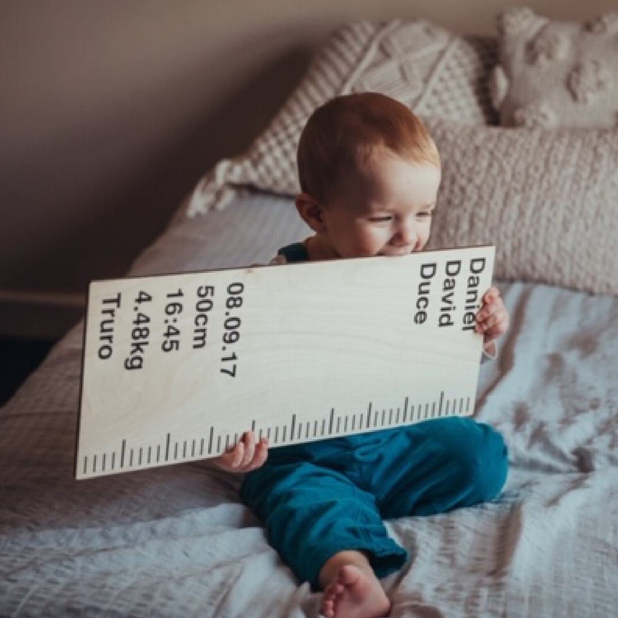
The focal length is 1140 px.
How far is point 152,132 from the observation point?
2745 mm

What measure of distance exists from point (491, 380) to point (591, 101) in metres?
0.74

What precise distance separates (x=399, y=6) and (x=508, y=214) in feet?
2.52

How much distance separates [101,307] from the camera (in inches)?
41.5

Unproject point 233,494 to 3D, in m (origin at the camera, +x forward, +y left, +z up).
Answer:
(1.38, 0.09, -0.22)

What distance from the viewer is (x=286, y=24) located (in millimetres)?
2608

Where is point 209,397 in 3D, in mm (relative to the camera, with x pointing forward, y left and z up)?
(1161, 102, -90)

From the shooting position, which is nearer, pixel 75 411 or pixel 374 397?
pixel 374 397

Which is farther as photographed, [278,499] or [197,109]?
[197,109]

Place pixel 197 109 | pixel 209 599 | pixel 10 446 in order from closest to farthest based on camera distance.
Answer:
pixel 209 599 → pixel 10 446 → pixel 197 109

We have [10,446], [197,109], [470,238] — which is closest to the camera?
[10,446]

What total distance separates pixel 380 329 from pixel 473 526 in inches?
9.9

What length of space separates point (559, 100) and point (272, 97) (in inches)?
30.2

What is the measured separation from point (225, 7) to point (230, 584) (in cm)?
179

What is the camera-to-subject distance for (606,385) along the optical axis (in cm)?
164

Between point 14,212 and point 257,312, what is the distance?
6.02 feet

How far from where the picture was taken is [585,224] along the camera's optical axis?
6.41 ft

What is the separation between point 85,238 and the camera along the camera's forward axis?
285cm

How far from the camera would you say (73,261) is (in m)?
2.88

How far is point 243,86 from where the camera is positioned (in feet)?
8.78

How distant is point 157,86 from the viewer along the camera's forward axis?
2.70 m

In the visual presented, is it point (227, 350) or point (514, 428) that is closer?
point (227, 350)

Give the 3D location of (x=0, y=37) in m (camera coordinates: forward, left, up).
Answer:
(2.69, 0.73, 0.64)
